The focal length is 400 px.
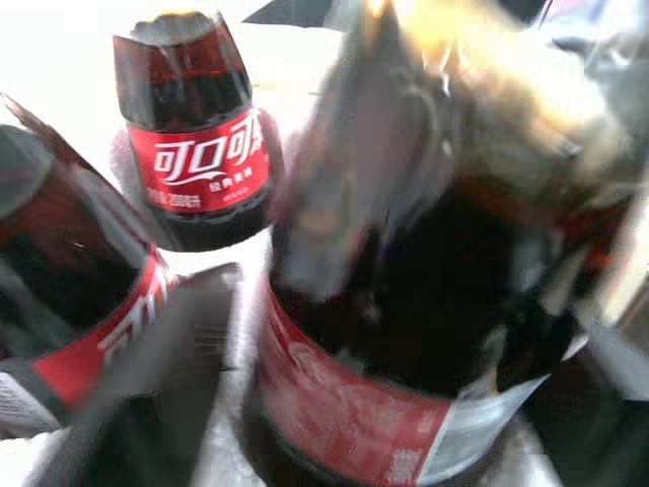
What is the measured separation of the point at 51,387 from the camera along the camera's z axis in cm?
7.9

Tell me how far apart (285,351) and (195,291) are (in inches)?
1.16

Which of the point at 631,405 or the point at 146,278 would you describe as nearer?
the point at 631,405

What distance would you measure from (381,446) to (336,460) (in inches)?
0.40

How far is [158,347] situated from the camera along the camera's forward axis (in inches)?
2.71

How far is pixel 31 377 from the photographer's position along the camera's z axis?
7.7cm

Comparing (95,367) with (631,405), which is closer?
(631,405)

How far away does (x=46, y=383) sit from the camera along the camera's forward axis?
0.078m

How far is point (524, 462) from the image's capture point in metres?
0.078

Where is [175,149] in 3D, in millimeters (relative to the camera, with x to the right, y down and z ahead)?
(-53, -34, 142)

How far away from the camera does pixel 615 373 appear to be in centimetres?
6.0

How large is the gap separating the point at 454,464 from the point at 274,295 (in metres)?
0.042

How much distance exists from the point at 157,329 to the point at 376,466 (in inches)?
1.79

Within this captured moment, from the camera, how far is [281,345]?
0.217ft

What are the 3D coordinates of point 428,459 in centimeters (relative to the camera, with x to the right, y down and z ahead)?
(1.7, 3.5, 6.4)

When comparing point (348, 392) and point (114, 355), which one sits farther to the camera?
point (114, 355)

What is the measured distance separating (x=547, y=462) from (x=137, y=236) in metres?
0.092

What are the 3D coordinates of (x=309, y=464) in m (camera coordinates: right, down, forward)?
(-0.003, 0.040, 0.072)

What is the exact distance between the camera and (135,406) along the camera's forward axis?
2.33 inches

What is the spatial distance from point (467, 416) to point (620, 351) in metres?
0.028

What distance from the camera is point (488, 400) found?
6.0cm
